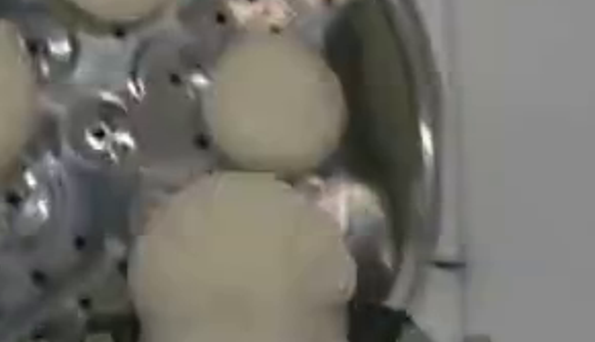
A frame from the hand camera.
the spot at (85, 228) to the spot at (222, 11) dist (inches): 5.5
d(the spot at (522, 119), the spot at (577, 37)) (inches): 3.0
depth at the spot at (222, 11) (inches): 14.1
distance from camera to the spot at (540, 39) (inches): 22.0
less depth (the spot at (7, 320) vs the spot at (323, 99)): spot at (7, 320)
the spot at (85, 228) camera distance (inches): 11.8
